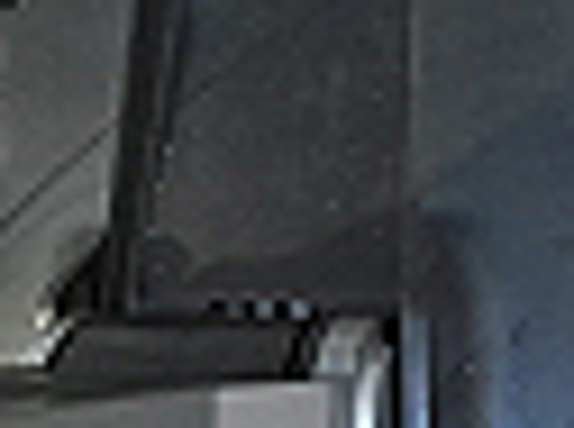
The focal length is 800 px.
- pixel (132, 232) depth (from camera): 516 millimetres
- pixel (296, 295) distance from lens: 484 millimetres
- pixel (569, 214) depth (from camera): 421 millimetres
